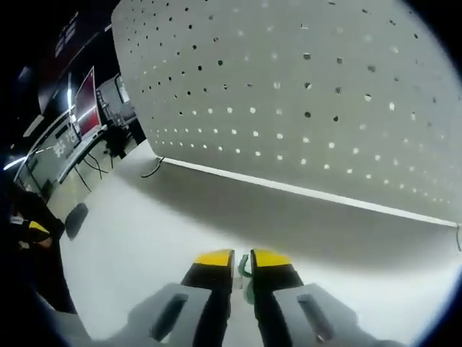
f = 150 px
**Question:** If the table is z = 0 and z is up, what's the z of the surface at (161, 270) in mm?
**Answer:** 0 mm.

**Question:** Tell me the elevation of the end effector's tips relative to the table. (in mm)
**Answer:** 22 mm.

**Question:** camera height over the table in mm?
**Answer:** 150 mm.

